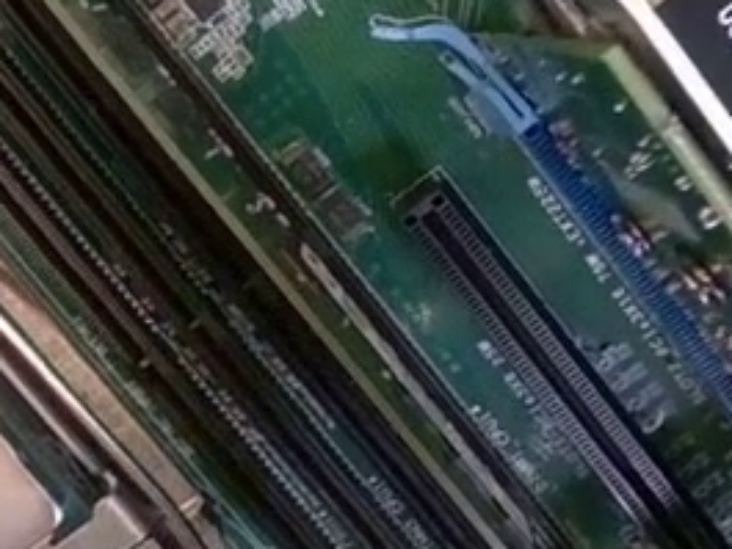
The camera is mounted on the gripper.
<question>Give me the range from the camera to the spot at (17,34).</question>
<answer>6.1 inches</answer>
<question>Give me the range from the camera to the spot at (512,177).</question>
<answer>6.7 inches</answer>
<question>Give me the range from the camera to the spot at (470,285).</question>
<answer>6.4 inches</answer>
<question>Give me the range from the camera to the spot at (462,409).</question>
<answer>7.0 inches</answer>
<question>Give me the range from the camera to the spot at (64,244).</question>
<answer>6.4 inches</answer>
